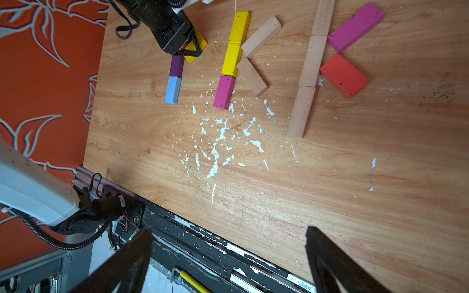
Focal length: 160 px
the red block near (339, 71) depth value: 24.1 centimetres.
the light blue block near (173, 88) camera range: 39.9 centimetres.
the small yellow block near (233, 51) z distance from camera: 32.9 centimetres.
